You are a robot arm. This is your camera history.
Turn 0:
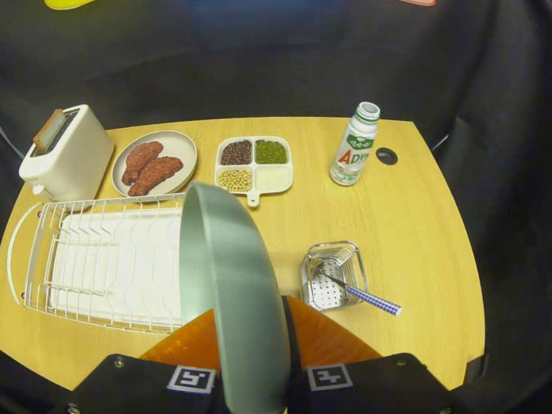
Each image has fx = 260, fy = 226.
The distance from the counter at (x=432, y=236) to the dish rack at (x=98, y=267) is 64.0 cm.
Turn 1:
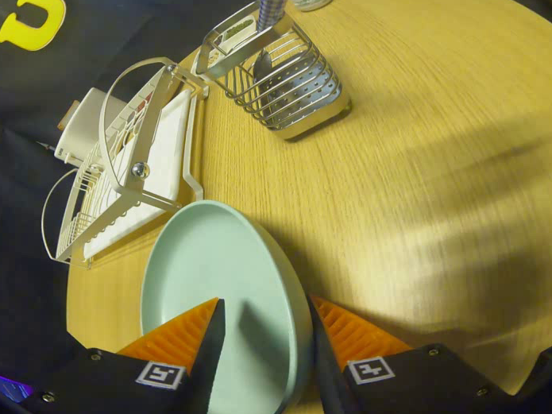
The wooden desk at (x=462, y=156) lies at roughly 11.8 cm from the camera.
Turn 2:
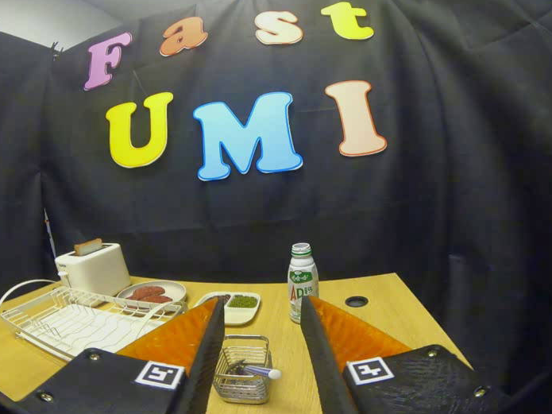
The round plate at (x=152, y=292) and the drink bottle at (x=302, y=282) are 43.9 cm apart.
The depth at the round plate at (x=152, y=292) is 63.3 cm.
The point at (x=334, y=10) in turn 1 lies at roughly 25.6 cm from the camera.
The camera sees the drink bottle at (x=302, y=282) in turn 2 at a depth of 47.3 cm.
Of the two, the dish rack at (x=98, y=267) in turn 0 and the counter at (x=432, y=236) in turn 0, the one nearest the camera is the dish rack.
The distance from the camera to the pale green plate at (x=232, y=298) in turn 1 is 17.1 cm.
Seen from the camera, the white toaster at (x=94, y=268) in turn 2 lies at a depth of 55.6 cm.
